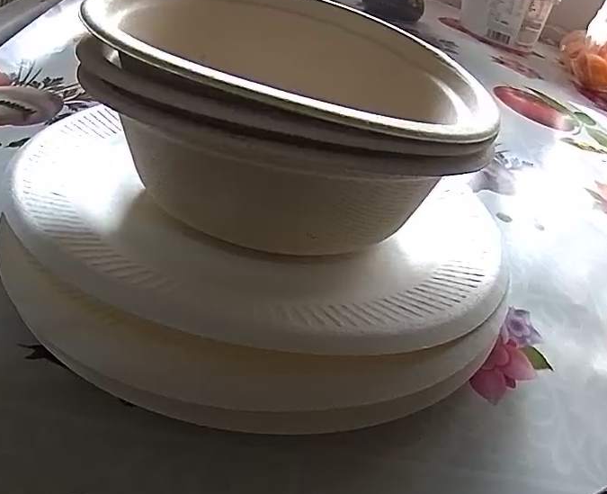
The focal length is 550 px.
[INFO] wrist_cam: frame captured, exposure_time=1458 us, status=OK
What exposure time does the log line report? The log line reports an exposure time of 1458 us.
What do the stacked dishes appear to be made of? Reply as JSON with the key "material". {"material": "molded paper or plant-fiber pulp"}
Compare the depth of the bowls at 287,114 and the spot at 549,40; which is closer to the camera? The bowls at 287,114
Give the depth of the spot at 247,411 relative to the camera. 12.1 centimetres
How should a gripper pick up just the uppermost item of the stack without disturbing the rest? Pinch its raised rim gently and lift slowly straight up so the nested ones below don't come along.
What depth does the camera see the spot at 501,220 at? 25.0 centimetres
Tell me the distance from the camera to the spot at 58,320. 12.8 centimetres
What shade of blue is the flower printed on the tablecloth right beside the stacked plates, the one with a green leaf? It's pink, not blue.
